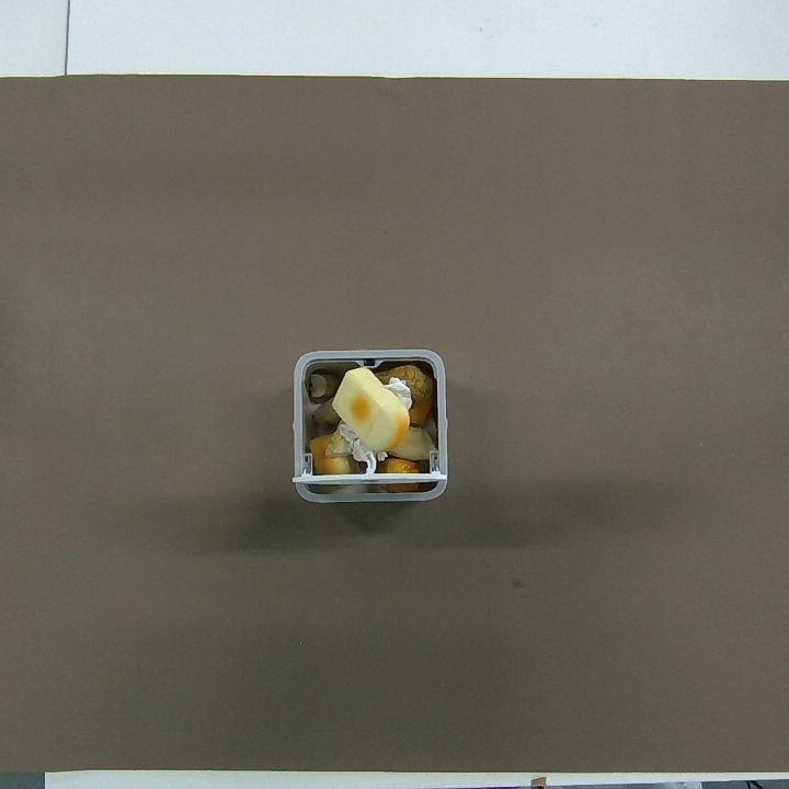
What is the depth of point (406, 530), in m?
0.84
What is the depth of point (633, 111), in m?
0.89
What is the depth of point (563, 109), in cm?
89.3
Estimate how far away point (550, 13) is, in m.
0.92
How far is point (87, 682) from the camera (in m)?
0.82
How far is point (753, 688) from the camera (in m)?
0.82
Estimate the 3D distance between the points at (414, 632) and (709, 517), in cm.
35.5
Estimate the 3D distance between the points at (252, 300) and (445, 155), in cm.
28.6
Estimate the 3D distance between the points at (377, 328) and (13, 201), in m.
0.45
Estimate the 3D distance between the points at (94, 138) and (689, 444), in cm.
77.7
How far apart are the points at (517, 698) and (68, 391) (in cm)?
60.6
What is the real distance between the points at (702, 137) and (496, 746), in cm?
73.6
